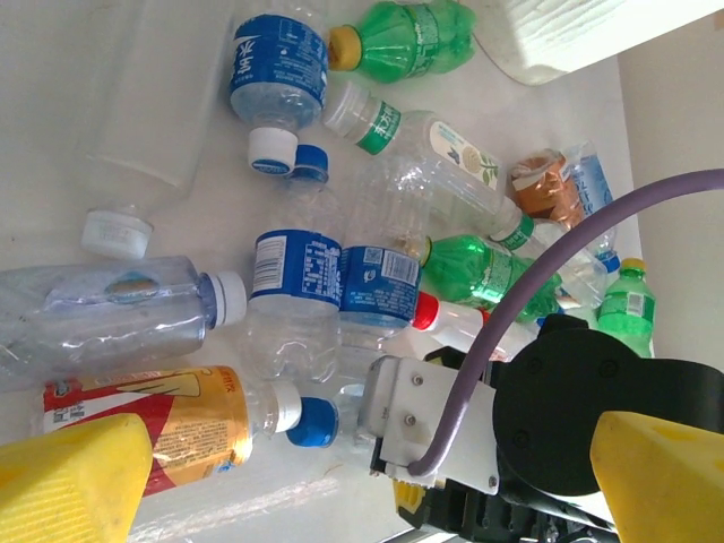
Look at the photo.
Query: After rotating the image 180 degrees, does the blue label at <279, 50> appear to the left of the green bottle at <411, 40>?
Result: no
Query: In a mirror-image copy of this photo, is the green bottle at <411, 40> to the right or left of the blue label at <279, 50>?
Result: left
